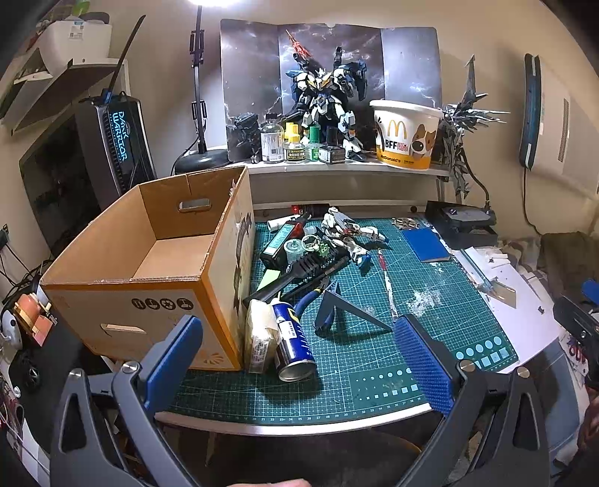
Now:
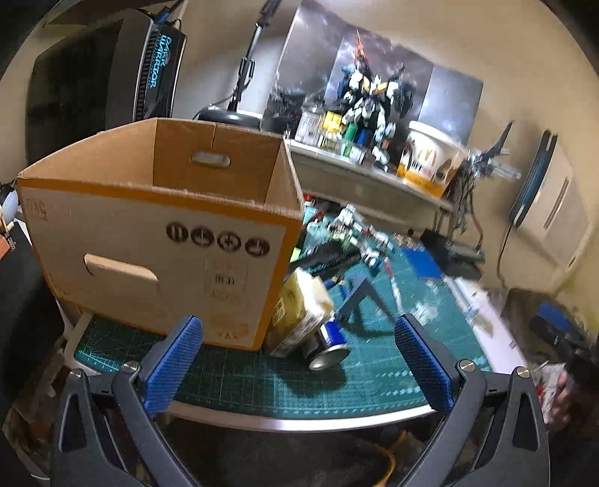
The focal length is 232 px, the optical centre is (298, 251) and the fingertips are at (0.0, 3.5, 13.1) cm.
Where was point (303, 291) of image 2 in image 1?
[253, 321]
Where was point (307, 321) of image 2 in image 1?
[257, 345]
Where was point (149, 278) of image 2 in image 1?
[141, 332]
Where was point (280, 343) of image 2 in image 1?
[250, 363]
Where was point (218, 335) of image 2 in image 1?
[204, 362]
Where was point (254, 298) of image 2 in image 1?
[208, 336]
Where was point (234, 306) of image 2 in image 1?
[200, 343]
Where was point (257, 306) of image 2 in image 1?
[215, 341]
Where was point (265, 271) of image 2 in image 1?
[201, 318]
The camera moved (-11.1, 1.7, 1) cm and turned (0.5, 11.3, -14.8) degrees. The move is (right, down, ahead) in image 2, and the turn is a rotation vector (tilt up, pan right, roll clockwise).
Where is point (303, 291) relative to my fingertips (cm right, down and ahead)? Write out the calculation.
Same point in image 1: (253, 321)
Lens distortion: small
Without the rotation = (253, 321) rotated by (-0.5, -11.3, 14.8) degrees = (185, 307)
Shift in x = 185 − 303 = -118 px
Pixels from centre = 185 − 298 = -113 px
Depth = (focal length × move right − pixels from centre × move ahead) / shift = (232 × (-11.1) − (-113) × 1) / (-118) = (-2575.2 − (-113)) / (-118) = -2462.2 / (-118) = 20.9 cm
Right of the camera = (x − centre x) × depth / focal length = (303 − 298) × 20.9 / 232 = 0.5 cm
Down from the camera = (y − centre y) × depth / focal length = (291 − 251) × 20.9 / 232 = 3.6 cm
From the fingertips = (right, down, depth) − fingertips = (0.5, 3.6, 20.9) − (0.0, 3.5, 13.1) = (0.5, 0.1, 7.8) cm
Is that point where the fingertips would close? no
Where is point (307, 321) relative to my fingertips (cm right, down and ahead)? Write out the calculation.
Same point in image 1: (257, 345)
Lens distortion: small
Without the rotation = (257, 345) rotated by (-0.5, -11.3, 14.8) degrees = (182, 333)
Shift in x = 182 − 307 = -125 px
Pixels from centre = 182 − 298 = -116 px
Depth = (focal length × move right − pixels from centre × move ahead) / shift = (232 × (-11.1) − (-116) × 1) / (-125) = (-2575.2 − (-116)) / (-125) = -2459.2 / (-125) = 19.7 cm
Right of the camera ≈ 0.8 cm
Down from the camera ≈ 6.1 cm
From the fingertips = (right, down, depth) − fingertips = (0.8, 6.1, 19.7) − (0.0, 3.5, 13.1) = (0.8, 2.6, 6.6) cm
Is that point where the fingertips would close? no
